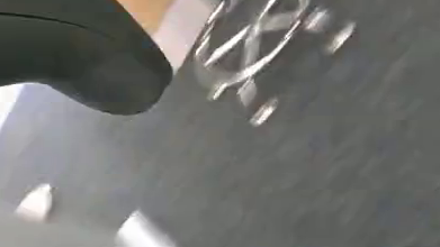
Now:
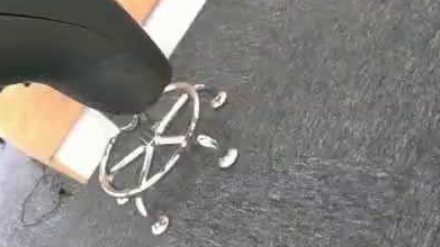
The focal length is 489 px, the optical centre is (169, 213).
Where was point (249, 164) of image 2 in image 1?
[365, 43]
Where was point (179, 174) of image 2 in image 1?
[286, 56]
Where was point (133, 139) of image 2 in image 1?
[233, 24]
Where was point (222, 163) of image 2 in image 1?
[331, 46]
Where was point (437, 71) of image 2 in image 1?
out of view
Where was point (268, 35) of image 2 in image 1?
out of view
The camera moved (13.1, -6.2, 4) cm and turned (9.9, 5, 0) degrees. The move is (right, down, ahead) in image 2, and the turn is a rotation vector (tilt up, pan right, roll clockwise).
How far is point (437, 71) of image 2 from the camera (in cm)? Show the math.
Match in image 1: out of view, so can't triangulate
Estimated depth ~ 73.9 cm
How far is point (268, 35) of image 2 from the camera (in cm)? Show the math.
Match in image 1: out of view, so can't triangulate
Estimated depth ~ 107.7 cm
